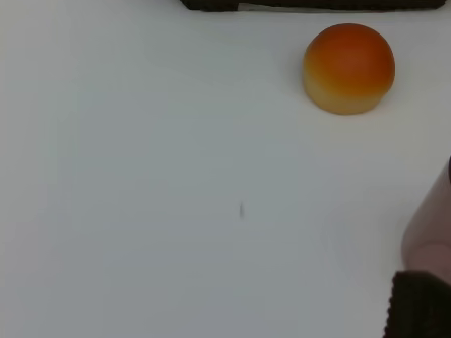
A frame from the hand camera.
### In the left-right direction, how far is the mauve cup located at (448,237) from the fingers? I need it in cm. Leave out the unit. Positive means left.
-14.2

### how much further forward from the fingertips to the fruit located at (348,65)
I need it in cm. Leave out the unit.
32.4

### Left/right offset of the fruit located at (348,65) with respect to the end effector? I need it in cm. Leave out the unit. Use signs: + is left.
-12.4

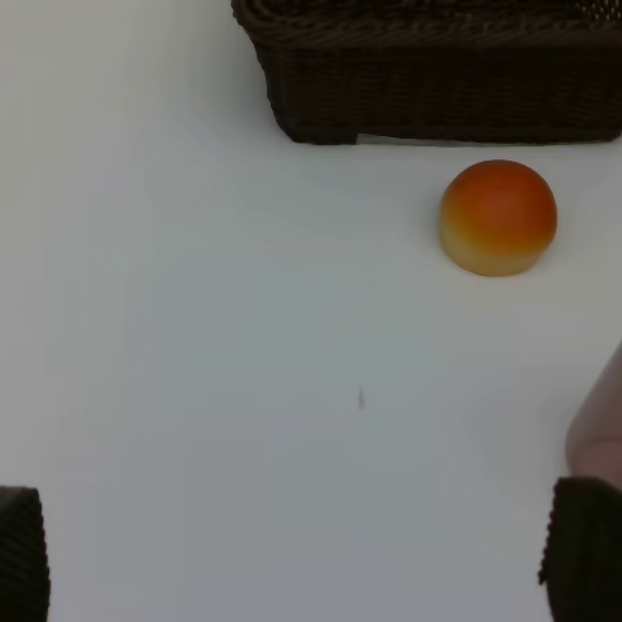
### In the left-right direction, how far is the dark basket located at (429,70) from the fingers? I need it in cm. Leave out the unit. Positive means left.
-8.9

### how much further forward from the fingertips to the dark basket located at (429,70)
I need it in cm. Leave out the unit.
37.6

